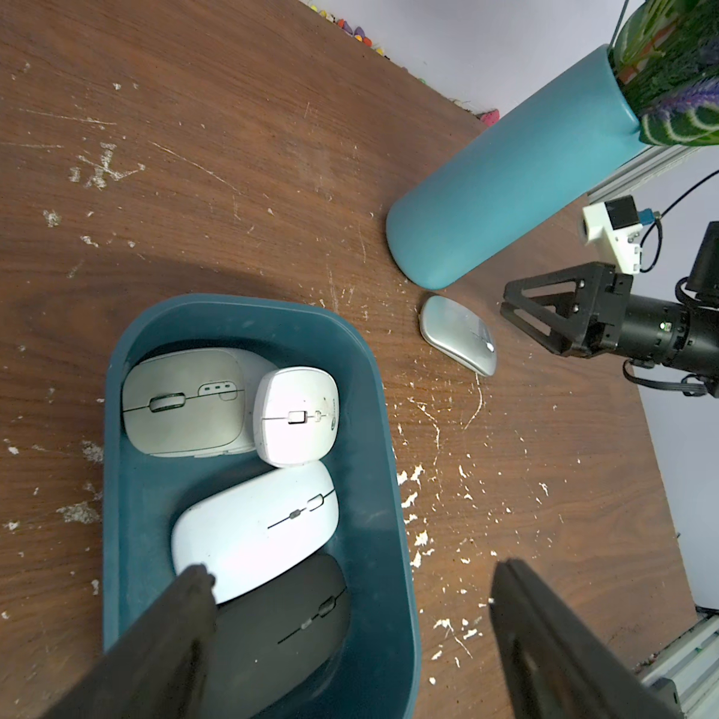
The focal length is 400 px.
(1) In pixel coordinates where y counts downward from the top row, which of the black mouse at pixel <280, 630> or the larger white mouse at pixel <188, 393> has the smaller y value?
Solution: The larger white mouse.
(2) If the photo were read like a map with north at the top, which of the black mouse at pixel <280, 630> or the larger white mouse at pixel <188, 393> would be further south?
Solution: The black mouse.
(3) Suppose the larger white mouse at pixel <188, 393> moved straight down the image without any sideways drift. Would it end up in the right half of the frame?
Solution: No.
